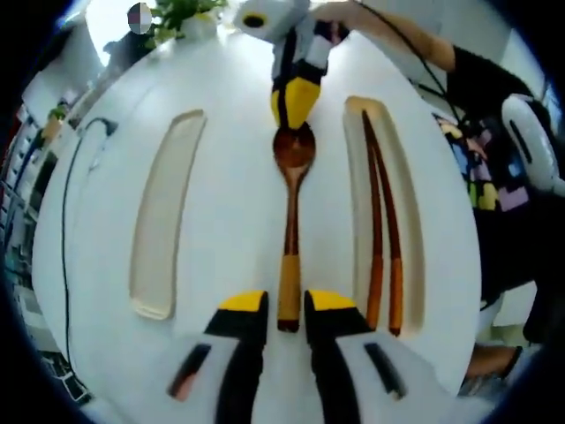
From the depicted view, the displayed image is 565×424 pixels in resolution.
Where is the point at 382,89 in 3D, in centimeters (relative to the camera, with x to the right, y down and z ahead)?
(15.6, -19.8, 22.9)

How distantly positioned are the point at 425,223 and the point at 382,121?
126mm

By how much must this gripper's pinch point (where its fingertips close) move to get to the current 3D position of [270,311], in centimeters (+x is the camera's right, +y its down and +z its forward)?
(-1.0, 2.1, -0.8)

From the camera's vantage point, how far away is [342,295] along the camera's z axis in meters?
0.119

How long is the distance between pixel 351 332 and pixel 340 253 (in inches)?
2.85

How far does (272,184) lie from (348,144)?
0.088m

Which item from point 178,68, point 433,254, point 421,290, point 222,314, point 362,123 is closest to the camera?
point 222,314

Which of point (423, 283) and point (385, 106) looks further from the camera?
point (385, 106)

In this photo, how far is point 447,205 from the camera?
0.145 meters

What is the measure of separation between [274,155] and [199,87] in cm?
22.9

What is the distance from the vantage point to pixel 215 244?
0.136m

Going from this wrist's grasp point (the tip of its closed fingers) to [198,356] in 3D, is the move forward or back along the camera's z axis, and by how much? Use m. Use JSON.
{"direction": "back", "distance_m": 0.077}

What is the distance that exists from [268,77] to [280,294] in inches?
11.52

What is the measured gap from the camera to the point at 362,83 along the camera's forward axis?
23.3cm

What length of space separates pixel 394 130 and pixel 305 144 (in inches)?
3.99

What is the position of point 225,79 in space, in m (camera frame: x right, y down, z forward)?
(-0.106, -0.221, 0.243)

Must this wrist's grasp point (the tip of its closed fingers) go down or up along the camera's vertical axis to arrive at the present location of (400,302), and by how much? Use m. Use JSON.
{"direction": "down", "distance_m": 0.019}

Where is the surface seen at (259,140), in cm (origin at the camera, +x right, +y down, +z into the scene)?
(-2.9, -7.1, 17.7)

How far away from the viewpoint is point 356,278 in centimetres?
12.3

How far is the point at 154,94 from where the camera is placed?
0.254 meters

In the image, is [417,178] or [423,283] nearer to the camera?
[423,283]

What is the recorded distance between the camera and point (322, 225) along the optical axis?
14.0 centimetres

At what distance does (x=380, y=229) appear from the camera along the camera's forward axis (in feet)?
0.438

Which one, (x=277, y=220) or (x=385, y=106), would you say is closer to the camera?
(x=277, y=220)

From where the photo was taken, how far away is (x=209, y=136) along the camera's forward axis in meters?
0.183

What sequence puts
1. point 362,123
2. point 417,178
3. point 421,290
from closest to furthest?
1. point 421,290
2. point 417,178
3. point 362,123

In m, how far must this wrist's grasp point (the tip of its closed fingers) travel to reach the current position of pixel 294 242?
0.029
